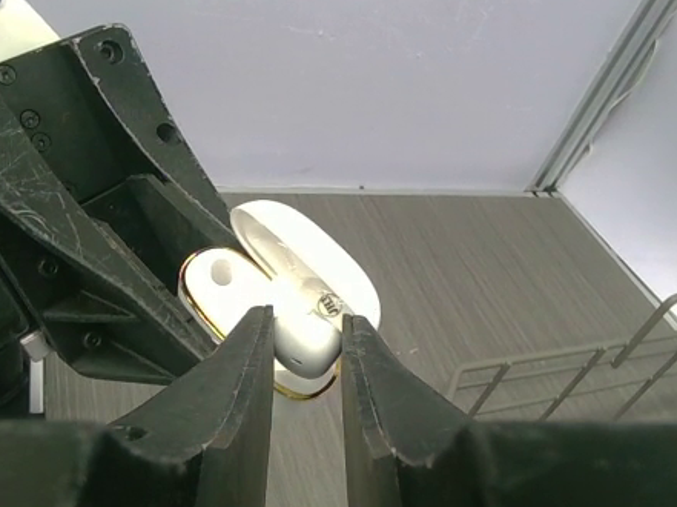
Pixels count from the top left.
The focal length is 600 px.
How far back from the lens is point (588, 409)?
23.5 in.
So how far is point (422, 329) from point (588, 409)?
7.0 in.
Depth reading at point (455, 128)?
32.5 in.
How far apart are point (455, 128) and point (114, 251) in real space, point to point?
28.0 in.
